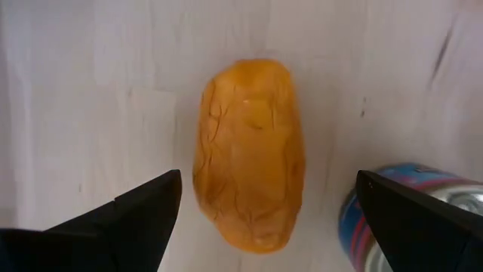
How far do I shift left or right to line up with the round metal can? Round it.
About 9 centimetres to the right.
